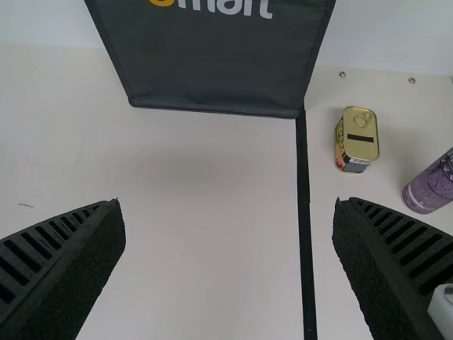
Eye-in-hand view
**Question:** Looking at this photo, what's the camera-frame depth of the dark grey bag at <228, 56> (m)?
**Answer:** 0.433

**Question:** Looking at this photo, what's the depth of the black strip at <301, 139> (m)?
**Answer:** 0.526

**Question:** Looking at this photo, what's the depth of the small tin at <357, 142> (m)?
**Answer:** 0.476

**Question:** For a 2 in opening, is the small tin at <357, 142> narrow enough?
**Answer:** No.

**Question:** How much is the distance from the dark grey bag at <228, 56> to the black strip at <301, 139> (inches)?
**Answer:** 7.1

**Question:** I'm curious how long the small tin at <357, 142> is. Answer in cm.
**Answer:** 10.9

